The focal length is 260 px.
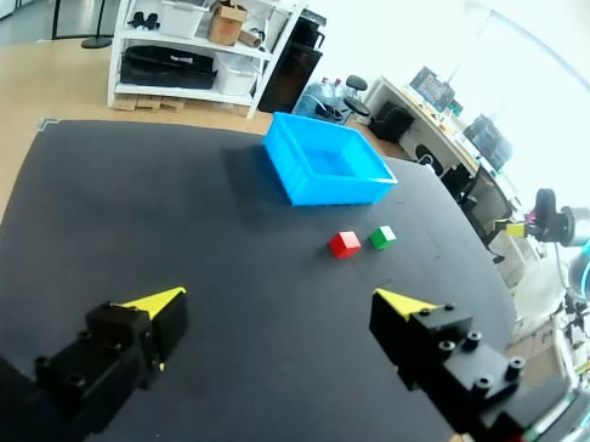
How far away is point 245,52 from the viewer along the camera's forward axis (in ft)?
4.68

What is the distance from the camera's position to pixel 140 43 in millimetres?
1293

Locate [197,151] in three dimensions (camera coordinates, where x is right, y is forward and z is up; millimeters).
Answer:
(-159, 384, 113)

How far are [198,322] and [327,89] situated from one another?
2.38 m

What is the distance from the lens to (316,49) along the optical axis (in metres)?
1.81

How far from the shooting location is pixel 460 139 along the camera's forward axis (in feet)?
7.67

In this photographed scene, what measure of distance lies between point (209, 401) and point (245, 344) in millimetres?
74

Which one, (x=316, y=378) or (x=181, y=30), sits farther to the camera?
(x=181, y=30)

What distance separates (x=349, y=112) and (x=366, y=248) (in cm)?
230.1

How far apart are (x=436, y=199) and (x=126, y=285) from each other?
0.83m

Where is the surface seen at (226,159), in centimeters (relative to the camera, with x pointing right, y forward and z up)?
(-11.3, 40.4, 10.1)

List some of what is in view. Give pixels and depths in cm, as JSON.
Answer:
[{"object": "red cube", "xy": [344, 244], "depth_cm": 36.9}, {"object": "box", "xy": [330, 190], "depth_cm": 40.8}]

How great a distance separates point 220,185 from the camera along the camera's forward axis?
0.36 m

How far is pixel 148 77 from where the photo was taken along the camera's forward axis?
1318 mm

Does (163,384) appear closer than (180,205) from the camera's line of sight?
Yes

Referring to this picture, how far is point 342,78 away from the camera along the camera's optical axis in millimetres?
2338

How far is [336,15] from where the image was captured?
174.2 cm

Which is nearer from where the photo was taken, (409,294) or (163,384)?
(163,384)
